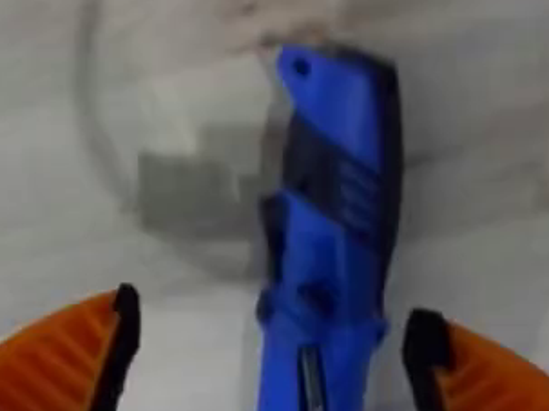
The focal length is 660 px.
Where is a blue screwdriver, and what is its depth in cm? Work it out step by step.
Location: (332, 209)
Edges: (265, 288), (380, 300)
Apparent size = √((380 - 265)² + (300 - 288)²) = 116 px
Real size ≈ 4.6 cm
Distance = focal length · real size / apparent size = 660 · 4.6 / 116 = 26.2 cm
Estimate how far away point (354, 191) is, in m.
0.242
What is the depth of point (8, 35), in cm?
25.8
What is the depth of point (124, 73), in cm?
26.3
